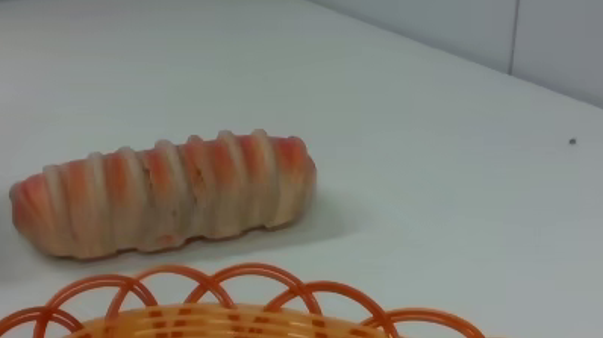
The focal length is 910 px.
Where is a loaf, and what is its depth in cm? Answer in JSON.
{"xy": [97, 206], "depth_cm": 41.3}
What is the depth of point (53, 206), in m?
0.413
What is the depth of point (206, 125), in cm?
58.1
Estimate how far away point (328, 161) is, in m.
0.524
